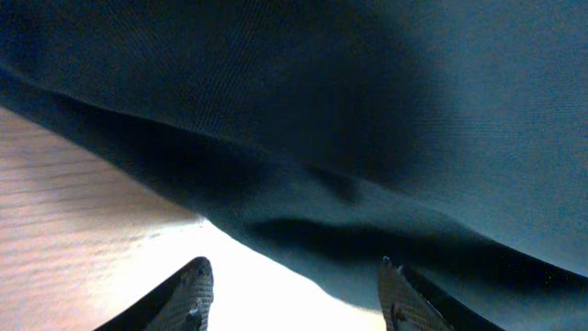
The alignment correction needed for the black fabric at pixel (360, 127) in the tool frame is 0.023 meters right and 0.039 meters up.
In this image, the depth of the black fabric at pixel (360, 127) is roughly 0.103 meters.
